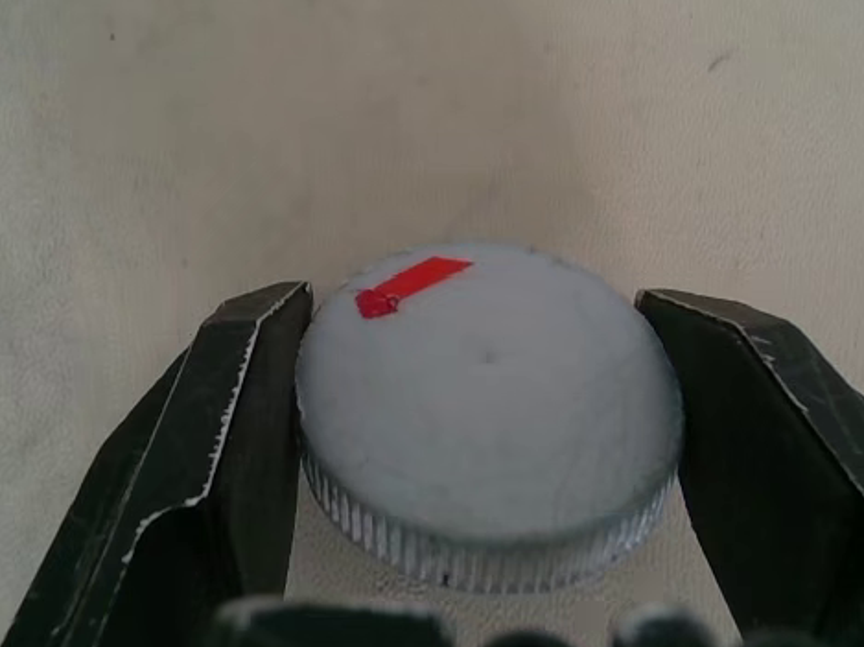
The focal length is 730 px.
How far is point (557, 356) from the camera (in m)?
0.084
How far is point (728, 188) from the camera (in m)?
0.127
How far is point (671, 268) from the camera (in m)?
0.121
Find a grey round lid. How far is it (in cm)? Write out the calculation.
Pixel: (490, 399)
Edges: (303, 417), (680, 417)
Apparent size = 680 − 303 = 377 px
Actual size ≈ 4.3 cm
Depth = focal length × actual size ÷ apparent size = 730 × 4.3 ÷ 377 = 8.3 cm
